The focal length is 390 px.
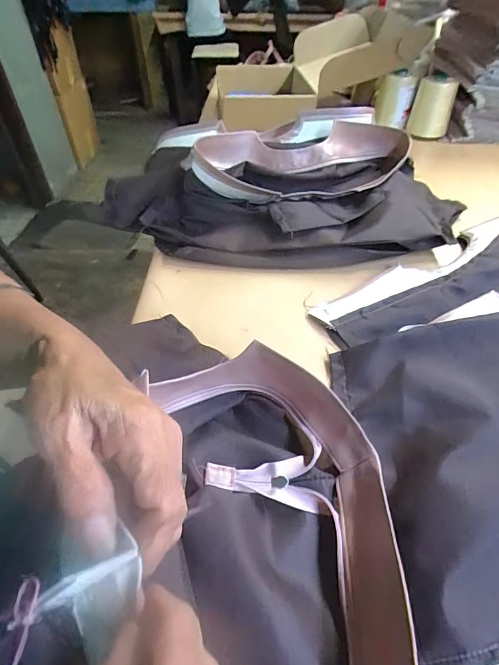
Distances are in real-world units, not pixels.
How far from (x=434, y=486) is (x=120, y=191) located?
557 millimetres

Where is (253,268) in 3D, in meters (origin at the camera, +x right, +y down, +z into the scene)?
(0.005, -0.089, 0.535)

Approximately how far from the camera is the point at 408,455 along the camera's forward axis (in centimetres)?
33.1

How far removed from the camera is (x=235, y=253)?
53.6cm

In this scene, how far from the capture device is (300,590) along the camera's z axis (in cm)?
27.6

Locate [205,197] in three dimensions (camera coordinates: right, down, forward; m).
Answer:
(-0.064, -0.195, 0.557)

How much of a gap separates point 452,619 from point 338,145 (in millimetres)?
629

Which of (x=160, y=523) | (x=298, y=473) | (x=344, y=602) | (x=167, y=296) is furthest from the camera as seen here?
(x=167, y=296)

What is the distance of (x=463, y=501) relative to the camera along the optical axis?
29.0 centimetres

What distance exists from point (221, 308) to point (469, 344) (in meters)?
0.278

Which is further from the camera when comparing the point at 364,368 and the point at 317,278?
the point at 317,278

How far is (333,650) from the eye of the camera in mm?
258

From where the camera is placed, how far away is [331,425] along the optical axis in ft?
1.111

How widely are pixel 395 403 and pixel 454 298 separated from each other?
0.619 feet

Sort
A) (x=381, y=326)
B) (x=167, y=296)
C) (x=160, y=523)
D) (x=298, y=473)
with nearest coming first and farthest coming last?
(x=160, y=523), (x=298, y=473), (x=381, y=326), (x=167, y=296)

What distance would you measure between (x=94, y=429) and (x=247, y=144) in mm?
557

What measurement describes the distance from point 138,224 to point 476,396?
0.466 m

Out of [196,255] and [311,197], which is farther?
[311,197]

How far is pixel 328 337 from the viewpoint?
44.5 centimetres

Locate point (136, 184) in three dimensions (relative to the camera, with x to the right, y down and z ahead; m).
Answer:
(-0.170, -0.222, 0.578)

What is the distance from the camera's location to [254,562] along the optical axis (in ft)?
0.896

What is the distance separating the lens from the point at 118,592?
14.1 cm

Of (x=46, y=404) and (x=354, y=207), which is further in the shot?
(x=354, y=207)
